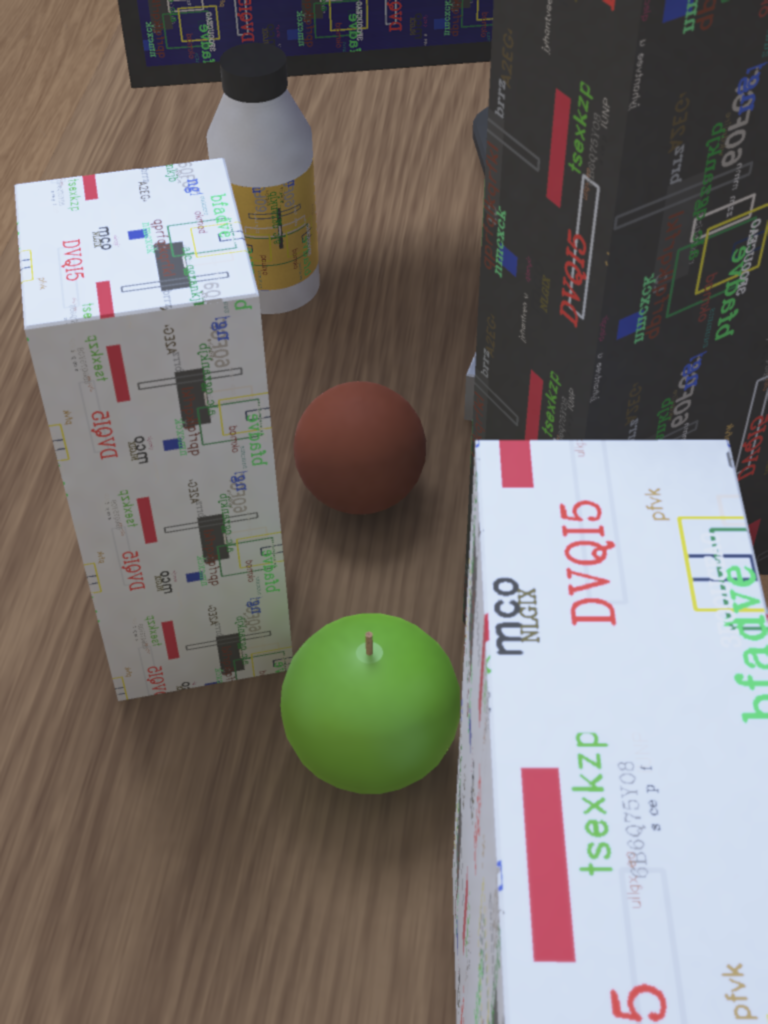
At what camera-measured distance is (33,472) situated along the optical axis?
63.4 centimetres

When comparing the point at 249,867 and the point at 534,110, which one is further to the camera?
the point at 249,867

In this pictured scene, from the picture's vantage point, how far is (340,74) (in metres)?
0.87

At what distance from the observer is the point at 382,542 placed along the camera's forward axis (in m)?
0.60

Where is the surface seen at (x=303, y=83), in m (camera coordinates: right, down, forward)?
(-0.049, -0.261, 0.859)

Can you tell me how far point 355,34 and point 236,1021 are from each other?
461mm

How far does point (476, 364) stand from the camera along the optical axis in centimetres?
47.1

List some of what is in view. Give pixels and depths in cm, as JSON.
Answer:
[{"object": "ball", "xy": [359, 447], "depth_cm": 57.4}]

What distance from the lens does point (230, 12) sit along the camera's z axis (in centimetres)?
67.1

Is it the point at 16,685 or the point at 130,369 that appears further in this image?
the point at 16,685

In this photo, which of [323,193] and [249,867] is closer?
[249,867]

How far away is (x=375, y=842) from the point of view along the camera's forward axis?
1.658 feet

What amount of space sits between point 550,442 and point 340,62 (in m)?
0.42

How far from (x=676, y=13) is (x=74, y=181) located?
213 mm

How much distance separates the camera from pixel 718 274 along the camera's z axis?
1.354 ft

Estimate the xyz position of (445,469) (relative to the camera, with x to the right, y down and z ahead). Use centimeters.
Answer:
(2.8, -1.9, 63.3)

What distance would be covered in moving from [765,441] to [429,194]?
0.34 metres

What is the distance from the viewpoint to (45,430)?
0.65 meters
